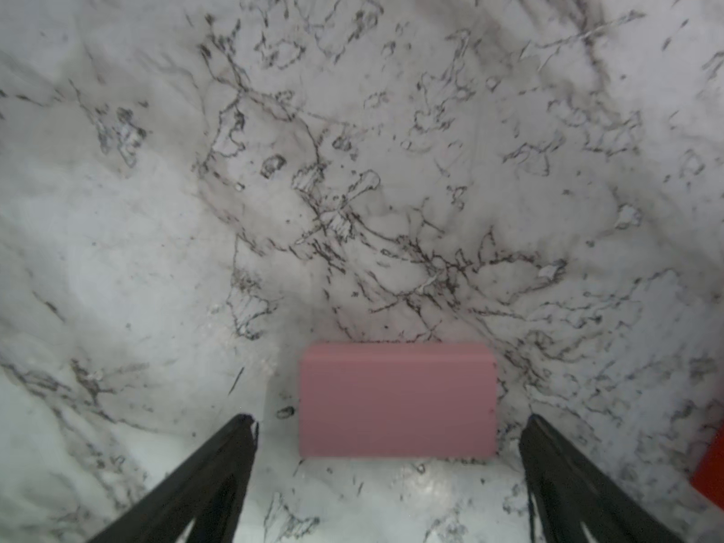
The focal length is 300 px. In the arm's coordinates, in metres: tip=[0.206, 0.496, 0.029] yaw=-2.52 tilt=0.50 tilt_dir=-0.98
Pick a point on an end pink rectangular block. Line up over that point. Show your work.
End pink rectangular block: at (390, 398)
Going straight down, the gripper lands at: (392, 438)
Gap right in the picture ≈ -0.001 m
Gap up in the picture ≈ 0.013 m
Picture right, in the arm's axes = (cos(yaw), sin(yaw)) = (cos(-2.52), sin(-2.52)) = (-0.813, -0.582)
Picture up, in the arm's axes = (-sin(yaw), cos(yaw)) = (0.582, -0.813)
Move = gap right × picture right + gap up × picture up = -0.001 × (-0.813, -0.582) + 0.013 × (0.582, -0.813) = (0.008, -0.010) m
Goal = tip + move = (0.206, 0.496) + (0.008, -0.010) = (0.214, 0.486) m
Distance to move = √(0.008² + (-0.010)²) = 0.013 m
Lined up before the move (within 0.02 m)? 0.013 < 0.02, so yes
